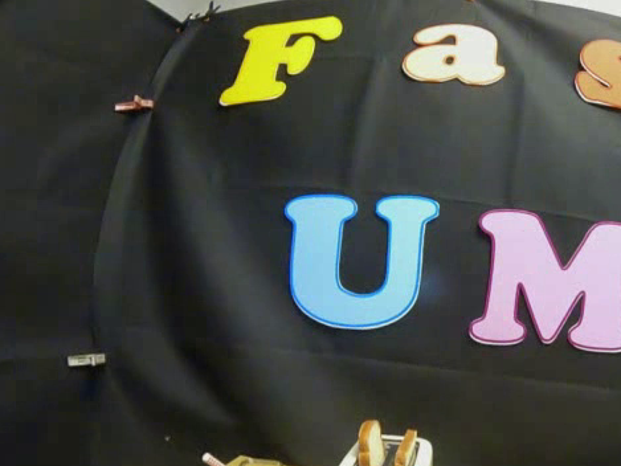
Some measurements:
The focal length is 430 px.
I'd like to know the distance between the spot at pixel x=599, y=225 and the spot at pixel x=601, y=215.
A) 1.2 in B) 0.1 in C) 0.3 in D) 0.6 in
A) 1.2 in
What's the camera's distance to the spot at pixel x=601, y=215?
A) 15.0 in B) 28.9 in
B) 28.9 in
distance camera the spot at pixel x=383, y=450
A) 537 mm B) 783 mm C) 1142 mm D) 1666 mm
A) 537 mm
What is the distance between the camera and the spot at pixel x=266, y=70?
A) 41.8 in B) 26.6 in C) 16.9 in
A) 41.8 in
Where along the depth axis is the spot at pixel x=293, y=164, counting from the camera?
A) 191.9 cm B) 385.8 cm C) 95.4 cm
C) 95.4 cm
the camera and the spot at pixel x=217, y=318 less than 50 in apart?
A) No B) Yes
B) Yes
